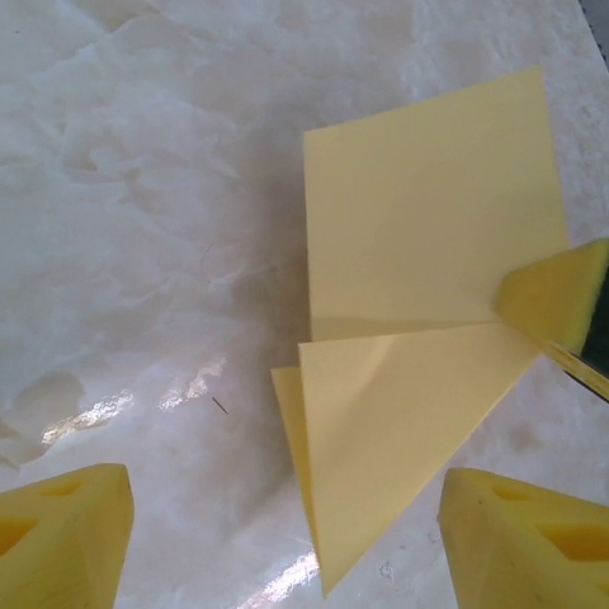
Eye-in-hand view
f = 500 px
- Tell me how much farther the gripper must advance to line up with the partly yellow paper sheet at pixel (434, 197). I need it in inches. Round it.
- Approximately 5 inches.
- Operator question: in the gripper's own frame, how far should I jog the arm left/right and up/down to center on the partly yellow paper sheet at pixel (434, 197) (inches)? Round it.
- It's 2 inches to the right and 1 inch up.
